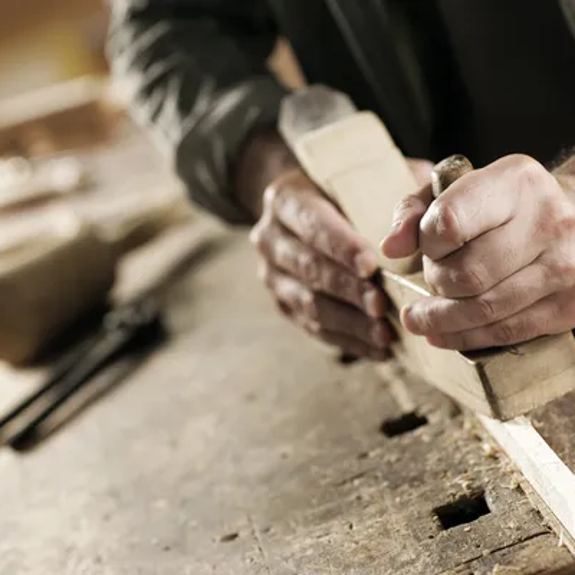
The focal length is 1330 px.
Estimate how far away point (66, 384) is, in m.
0.785
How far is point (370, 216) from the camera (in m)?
0.616
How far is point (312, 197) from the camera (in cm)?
64.8
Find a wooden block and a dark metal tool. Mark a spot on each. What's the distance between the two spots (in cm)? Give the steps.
Wooden block: pixel (370, 209), depth ≈ 61.6 cm
Dark metal tool: pixel (74, 375), depth ≈ 79.2 cm
Gap in the image plane ≈ 19.0 cm
Depth gap = 79.2 − 61.6 = 17.6 cm
Straight-line distance = √(gap in the image plane² + depth gap²) = √(19.0² + 17.6²) = 25.9 cm
